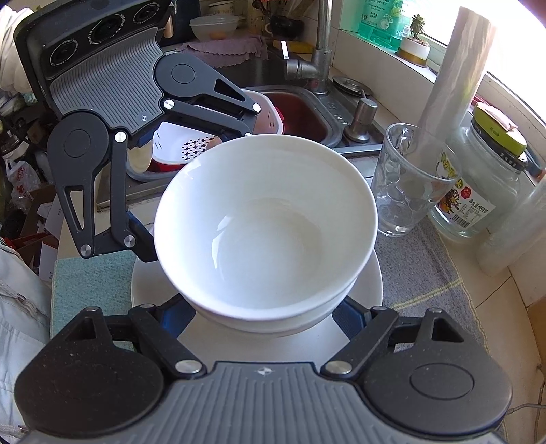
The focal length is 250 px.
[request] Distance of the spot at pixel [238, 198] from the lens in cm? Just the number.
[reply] 14.5
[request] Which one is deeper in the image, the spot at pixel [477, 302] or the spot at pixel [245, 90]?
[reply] spot at pixel [245, 90]
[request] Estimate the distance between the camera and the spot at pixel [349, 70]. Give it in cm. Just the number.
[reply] 46.9
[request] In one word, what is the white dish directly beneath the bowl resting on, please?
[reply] Cloth
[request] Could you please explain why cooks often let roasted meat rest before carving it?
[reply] Resting helps the meat hold on to its juices when it is cut.
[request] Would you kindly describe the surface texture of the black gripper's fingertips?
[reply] Smooth and rounded
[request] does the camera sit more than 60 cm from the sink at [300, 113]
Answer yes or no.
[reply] no
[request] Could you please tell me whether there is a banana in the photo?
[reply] No, there is no banana in view.
